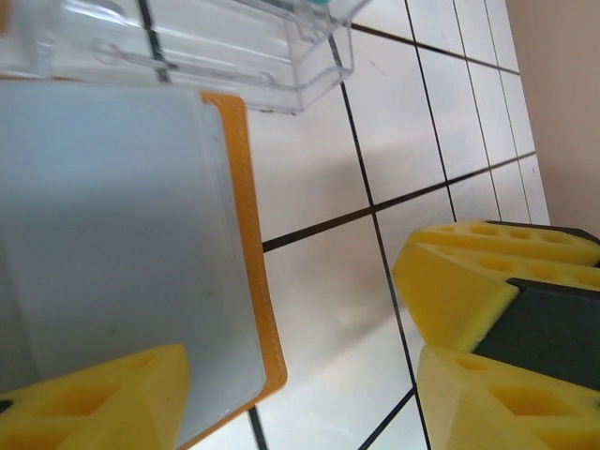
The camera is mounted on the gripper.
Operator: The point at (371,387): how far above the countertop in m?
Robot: 0.000 meters
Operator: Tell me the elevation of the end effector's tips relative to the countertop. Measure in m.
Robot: 0.039 meters
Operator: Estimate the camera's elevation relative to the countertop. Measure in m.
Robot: 0.108 meters
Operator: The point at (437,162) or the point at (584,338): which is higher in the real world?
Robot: The point at (584,338)
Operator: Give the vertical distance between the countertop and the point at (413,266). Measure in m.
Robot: 0.046 meters
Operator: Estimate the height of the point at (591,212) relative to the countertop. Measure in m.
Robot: 0.038 meters
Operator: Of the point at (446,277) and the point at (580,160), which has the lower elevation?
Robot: The point at (580,160)
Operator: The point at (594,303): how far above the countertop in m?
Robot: 0.093 meters
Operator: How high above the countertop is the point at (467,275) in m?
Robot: 0.066 meters
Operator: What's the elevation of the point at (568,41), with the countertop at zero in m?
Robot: 0.047 meters
